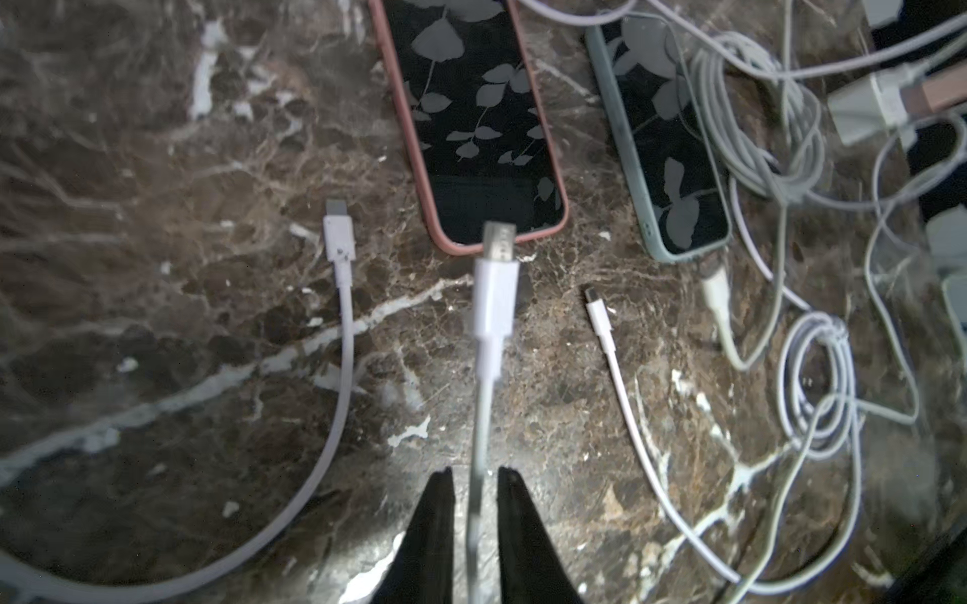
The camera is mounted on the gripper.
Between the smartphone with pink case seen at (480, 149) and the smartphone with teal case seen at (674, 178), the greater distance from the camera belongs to the smartphone with teal case.
